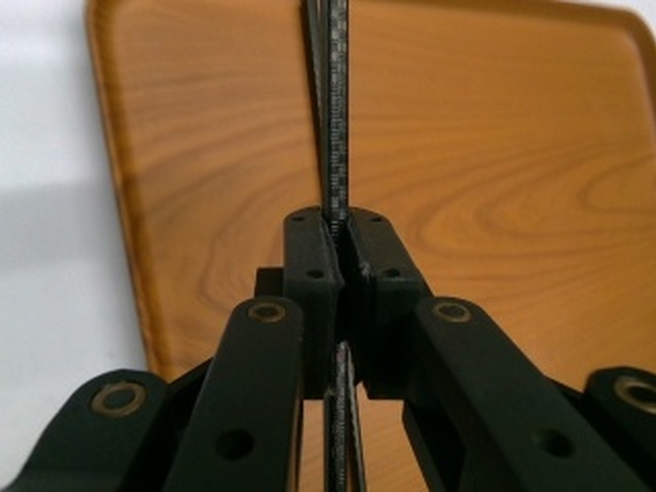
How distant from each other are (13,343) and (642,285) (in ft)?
1.177

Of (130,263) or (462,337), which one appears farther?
(130,263)

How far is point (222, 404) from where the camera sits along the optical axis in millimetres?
54

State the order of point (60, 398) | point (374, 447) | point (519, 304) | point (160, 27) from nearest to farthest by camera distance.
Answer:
point (60, 398), point (160, 27), point (374, 447), point (519, 304)

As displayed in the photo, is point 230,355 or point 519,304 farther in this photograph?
point 519,304

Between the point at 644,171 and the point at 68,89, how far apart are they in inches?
14.19

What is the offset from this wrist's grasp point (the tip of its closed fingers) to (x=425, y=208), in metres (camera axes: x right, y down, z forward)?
(0.043, -0.020, 0.106)

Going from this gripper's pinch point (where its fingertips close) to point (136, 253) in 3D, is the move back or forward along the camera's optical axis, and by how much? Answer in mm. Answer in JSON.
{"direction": "forward", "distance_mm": 41}

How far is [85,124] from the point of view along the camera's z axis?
15.1 centimetres

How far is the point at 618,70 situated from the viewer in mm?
321

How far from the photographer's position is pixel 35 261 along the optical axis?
5.49 inches

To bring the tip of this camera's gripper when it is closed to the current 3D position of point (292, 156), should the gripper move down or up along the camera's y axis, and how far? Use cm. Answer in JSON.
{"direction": "up", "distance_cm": 3.9}

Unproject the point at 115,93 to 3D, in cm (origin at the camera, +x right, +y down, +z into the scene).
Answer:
(-7.6, -5.5, 15.5)

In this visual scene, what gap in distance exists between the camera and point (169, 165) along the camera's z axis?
161 mm

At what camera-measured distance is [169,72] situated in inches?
6.48

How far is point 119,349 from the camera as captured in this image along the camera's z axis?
15.0 centimetres

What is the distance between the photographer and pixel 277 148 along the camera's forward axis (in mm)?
184

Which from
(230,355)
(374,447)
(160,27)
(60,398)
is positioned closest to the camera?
(230,355)

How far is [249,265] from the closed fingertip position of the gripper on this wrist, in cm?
7.0

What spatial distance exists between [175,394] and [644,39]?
0.404 metres

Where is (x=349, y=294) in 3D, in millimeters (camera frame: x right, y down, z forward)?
(4, 10, 90)

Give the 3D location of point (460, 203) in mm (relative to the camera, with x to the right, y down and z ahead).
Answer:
(67, -21, 230)

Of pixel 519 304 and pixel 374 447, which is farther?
pixel 519 304

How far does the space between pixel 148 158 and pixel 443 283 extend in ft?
0.475

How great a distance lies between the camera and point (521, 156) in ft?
0.846

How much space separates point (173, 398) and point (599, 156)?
0.318 meters

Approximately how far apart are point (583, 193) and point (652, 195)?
0.084m
